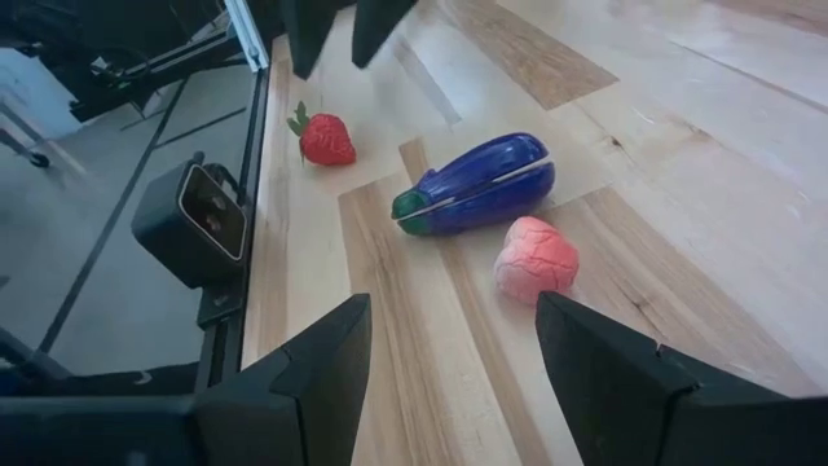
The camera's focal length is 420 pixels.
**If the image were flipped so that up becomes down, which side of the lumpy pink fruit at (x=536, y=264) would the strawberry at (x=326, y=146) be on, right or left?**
left

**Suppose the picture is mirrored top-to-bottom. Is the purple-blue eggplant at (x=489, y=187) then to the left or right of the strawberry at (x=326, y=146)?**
right

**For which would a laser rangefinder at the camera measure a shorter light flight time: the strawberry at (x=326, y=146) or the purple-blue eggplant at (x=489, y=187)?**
the purple-blue eggplant

